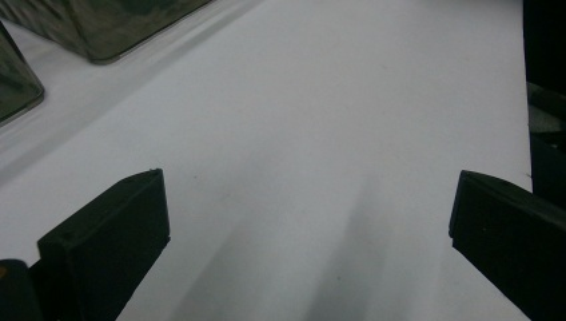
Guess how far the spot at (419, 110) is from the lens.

19.8 cm

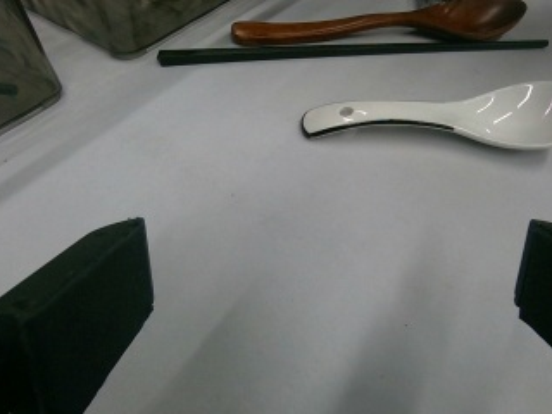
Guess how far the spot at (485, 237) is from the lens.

14.6 cm

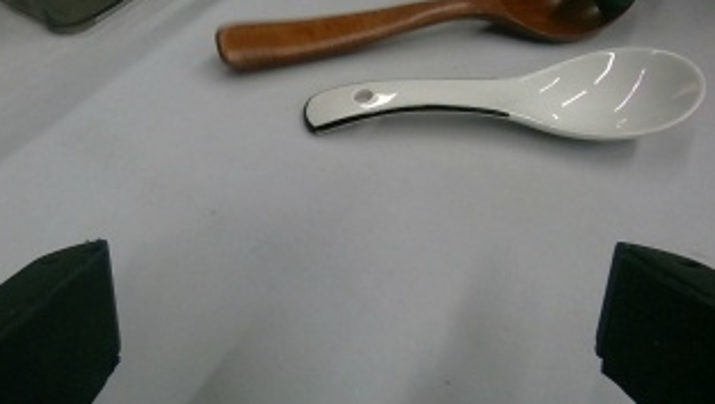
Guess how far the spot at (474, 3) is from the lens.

21.7 cm

